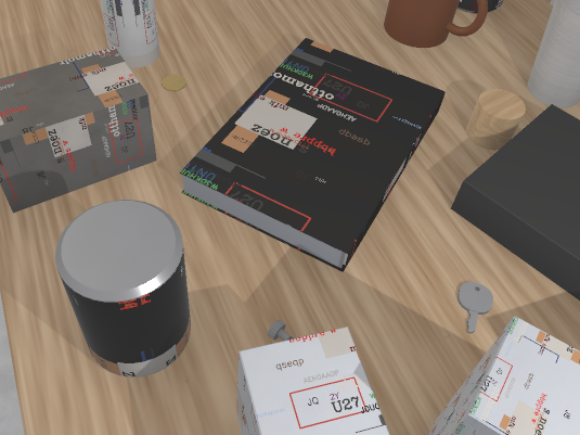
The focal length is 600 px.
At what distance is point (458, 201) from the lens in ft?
1.722

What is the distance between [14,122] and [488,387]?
377 mm

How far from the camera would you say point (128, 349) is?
0.380m

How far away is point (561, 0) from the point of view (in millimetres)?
568

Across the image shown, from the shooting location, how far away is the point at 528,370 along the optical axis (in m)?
0.284

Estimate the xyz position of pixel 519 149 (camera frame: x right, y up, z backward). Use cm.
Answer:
(20.4, 6.0, -53.6)

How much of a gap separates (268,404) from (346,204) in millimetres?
218

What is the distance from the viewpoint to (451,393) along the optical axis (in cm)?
42.9

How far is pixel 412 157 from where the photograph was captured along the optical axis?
574 millimetres

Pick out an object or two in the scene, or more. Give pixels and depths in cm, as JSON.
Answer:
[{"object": "bolt", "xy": [279, 331], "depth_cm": 43.7}, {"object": "book", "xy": [314, 151], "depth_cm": 53.1}, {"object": "box", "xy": [63, 126], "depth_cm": 46.0}]

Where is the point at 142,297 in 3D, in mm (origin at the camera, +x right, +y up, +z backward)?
(-83, -45, -339)

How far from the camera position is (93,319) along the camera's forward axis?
1.160 ft

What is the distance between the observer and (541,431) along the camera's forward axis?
26.7 centimetres

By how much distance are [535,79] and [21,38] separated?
1.797 feet
